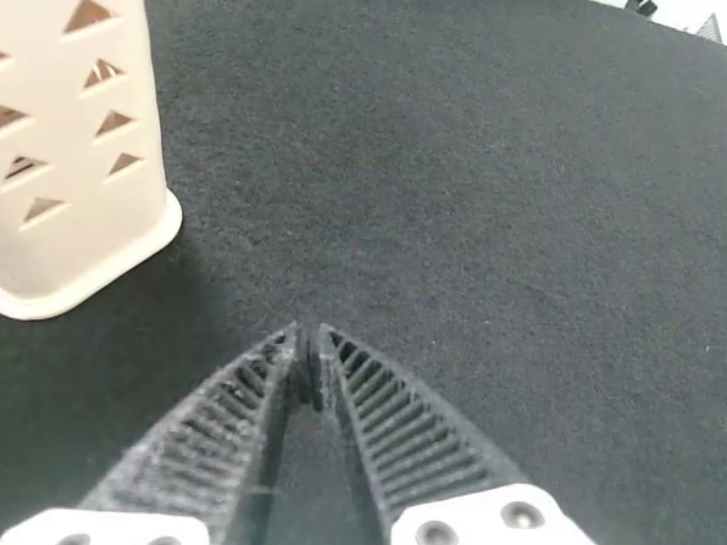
(1) camera to the spot at <382, 133> distance pls
I need it in millimetres.
Solution: I'd estimate 267 mm.
(2) what is distance of the basket seen at <66, 142> to the camera
I need it in millimetres.
Solution: I'd estimate 150 mm.
(3) From the camera, how far is the spot at <536, 261> (millimetres)?
Solution: Looks like 240 mm.
(4) I'm wondering how far the basket seen at <66, 142> is from the spot at <559, 101>. I need it in millimetres.
Solution: The distance is about 253 mm.
(5) In terms of distance to the camera, which is greater: the spot at <278, 235> or the spot at <559, 101>?
Solution: The more distant is the spot at <559, 101>.
(6) Compare the depth of the spot at <611, 18> and the spot at <128, 302>; which is closer to the camera?
Solution: The spot at <128, 302>.
(7) What depth does the camera see the spot at <655, 27> at (millimetres)?
Solution: Its depth is about 381 mm.
(8) How distant is the spot at <536, 261> from the spot at <382, 133> (millimetres)?
Solution: About 94 mm apart.
